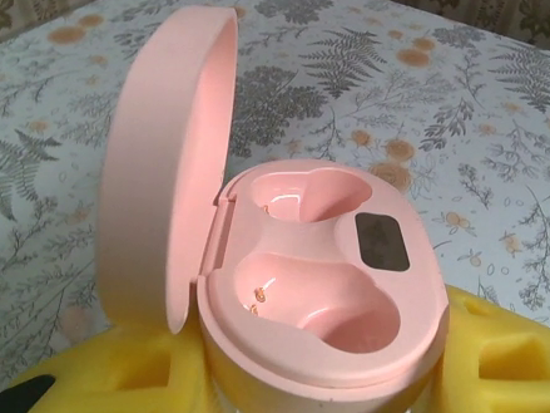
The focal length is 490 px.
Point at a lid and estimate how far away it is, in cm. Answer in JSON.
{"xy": [171, 129], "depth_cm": 5.0}
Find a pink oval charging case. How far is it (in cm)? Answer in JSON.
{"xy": [306, 265], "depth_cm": 8.0}
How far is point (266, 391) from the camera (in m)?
0.06
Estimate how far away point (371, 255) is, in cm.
8.2
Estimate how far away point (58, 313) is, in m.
0.31
